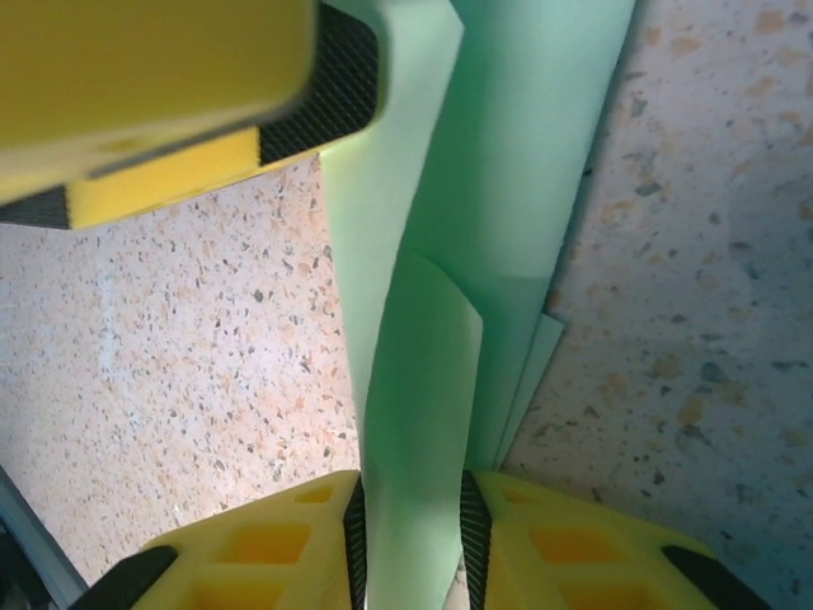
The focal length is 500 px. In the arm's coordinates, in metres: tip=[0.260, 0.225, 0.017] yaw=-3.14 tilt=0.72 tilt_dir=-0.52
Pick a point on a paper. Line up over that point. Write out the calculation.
Paper: at (432, 381)
Spot straight below the gripper: (430, 485)
Offset right in the image: about 0.001 m
Offset up in the image: about 0.021 m
Image right, in the arm's axes = (cos(yaw), sin(yaw)) = (cos(-3.14), sin(-3.14)) = (-1.000, -0.002)
Image up, in the arm's axes = (-sin(yaw), cos(yaw)) = (0.002, -1.000)
Move = offset right * image right + offset up * image up = 0.001 * (-1.000, -0.002) + 0.021 * (0.002, -1.000) = (-0.001, -0.021) m
New position = tip + move = (0.260, 0.225) + (-0.001, -0.021) = (0.259, 0.204) m
Length of the move = sqrt((-0.001)^2 + (-0.021)^2) = 0.021 m
Lined up to begin with (within 0.02 m)? 0.021 >= 0.02, so no
